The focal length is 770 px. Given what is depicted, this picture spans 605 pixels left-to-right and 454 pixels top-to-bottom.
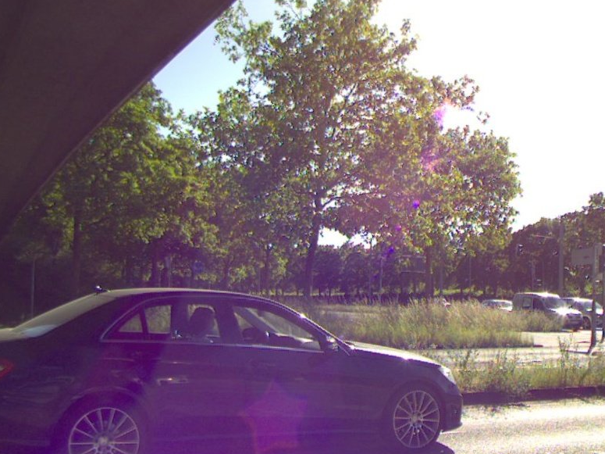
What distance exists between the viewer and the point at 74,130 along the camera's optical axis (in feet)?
72.6

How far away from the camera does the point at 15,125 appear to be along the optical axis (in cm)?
1982

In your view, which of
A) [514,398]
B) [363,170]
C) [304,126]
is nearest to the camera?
[514,398]

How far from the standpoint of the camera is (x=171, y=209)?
33.8 meters

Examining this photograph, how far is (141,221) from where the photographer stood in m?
36.5

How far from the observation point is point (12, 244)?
43100 mm

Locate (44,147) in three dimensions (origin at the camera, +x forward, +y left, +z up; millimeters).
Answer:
(24664, 7873, 2297)

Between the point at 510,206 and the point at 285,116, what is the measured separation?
18.7 m

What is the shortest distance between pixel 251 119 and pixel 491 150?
15.4 m

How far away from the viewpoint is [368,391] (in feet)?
22.9

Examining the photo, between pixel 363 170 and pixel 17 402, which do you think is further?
pixel 363 170

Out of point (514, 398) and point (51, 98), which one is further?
point (51, 98)

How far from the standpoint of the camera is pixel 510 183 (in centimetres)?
3381

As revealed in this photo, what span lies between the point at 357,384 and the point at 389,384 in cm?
46

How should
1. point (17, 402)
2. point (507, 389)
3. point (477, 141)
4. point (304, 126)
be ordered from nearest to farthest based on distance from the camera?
point (17, 402) < point (507, 389) < point (304, 126) < point (477, 141)

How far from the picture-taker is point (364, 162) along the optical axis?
2317 cm

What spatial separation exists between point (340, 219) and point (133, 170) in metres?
8.78

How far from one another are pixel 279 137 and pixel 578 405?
13612mm

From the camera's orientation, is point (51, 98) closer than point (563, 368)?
No

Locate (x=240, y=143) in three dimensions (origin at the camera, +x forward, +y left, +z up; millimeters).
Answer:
(22113, 1692, 2228)

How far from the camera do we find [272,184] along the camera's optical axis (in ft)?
82.4

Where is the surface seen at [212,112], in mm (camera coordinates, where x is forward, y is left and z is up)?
(24178, 2677, 3324)

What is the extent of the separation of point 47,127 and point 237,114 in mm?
5314
